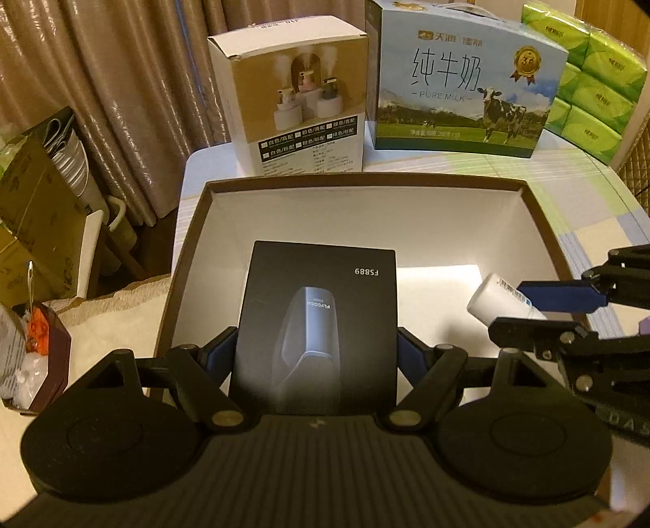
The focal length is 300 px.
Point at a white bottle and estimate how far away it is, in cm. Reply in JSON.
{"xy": [495, 299], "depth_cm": 13.6}
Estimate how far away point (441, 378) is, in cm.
7.4
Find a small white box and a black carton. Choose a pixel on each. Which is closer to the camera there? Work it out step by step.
Small white box: at (289, 79), depth ≈ 22.5 cm
Black carton: at (317, 341), depth ≈ 12.3 cm
Depths: 12.3 < 22.5
Answer: black carton
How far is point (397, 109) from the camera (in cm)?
33.4
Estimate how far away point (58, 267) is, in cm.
60.8
